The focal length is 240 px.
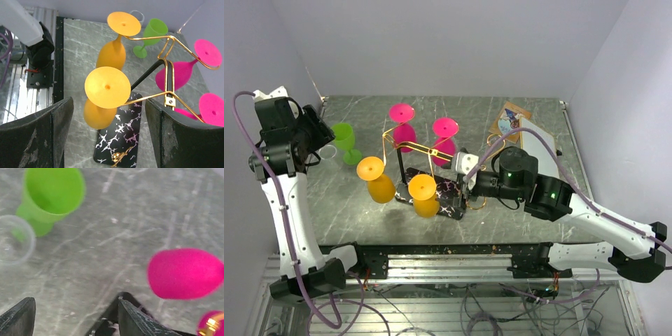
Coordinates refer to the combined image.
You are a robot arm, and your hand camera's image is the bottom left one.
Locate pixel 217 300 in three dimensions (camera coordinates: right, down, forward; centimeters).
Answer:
(26.9, 12.5, 65.5)

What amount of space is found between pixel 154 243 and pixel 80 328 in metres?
0.260

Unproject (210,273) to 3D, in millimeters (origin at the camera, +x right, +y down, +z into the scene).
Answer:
(125, 29, 329)

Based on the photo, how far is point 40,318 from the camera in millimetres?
446

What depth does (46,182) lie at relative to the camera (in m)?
0.365

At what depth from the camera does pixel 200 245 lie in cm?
65.4

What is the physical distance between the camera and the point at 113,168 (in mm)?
570

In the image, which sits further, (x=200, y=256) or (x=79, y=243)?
(x=79, y=243)

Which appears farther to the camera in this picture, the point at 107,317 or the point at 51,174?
the point at 107,317

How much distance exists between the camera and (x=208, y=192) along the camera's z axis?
0.691 meters

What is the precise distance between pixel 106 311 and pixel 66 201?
0.244 m

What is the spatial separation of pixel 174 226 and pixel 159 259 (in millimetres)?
260

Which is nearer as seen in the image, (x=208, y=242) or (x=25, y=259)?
(x=25, y=259)

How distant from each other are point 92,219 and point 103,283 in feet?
0.451

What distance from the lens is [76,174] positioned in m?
0.344

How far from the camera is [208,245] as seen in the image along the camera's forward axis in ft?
2.188

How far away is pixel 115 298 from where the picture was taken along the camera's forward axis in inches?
20.43
